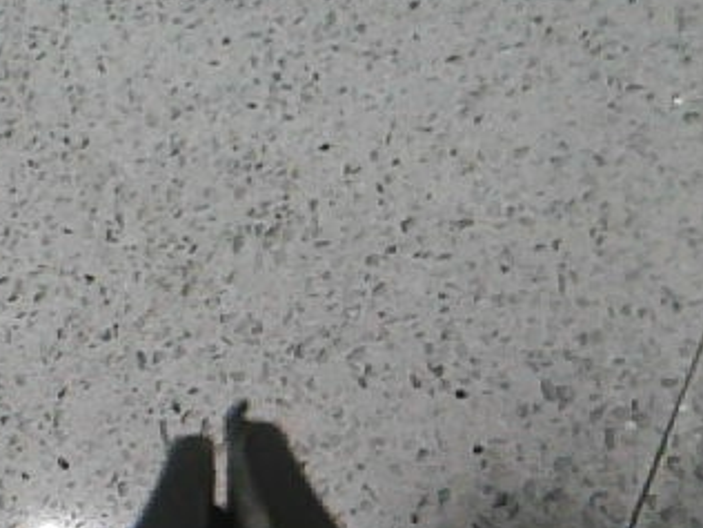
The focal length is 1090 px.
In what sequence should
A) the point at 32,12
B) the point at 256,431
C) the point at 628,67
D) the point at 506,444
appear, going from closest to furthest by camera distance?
the point at 256,431 → the point at 506,444 → the point at 628,67 → the point at 32,12

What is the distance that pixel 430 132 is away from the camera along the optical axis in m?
0.23

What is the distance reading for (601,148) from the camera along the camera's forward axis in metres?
0.22

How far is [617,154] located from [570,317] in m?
0.03

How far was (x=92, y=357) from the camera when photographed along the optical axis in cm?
22.8

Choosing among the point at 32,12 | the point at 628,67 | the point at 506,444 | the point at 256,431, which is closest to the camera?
the point at 256,431

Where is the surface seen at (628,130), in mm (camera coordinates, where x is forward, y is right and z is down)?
(223, 54, -26)

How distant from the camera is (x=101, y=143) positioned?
0.809 ft

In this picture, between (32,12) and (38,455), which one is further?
(32,12)

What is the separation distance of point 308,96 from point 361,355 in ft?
0.20

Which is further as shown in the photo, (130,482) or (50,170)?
(50,170)

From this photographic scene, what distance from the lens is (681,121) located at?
0.22 meters

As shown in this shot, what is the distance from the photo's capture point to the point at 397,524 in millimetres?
205

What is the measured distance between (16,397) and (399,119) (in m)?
0.10

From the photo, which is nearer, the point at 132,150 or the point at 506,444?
the point at 506,444

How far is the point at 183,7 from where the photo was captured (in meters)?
0.26

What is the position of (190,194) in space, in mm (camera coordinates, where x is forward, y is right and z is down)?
(237, -35, -15)

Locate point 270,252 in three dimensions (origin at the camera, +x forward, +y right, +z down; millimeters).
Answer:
(229, -17, -2)

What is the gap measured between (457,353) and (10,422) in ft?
0.31

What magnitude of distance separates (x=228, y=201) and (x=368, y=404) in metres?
0.05

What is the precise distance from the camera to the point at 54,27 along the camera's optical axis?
0.855 ft

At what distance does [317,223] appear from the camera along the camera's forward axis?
0.23 m

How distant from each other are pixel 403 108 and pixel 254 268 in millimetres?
47
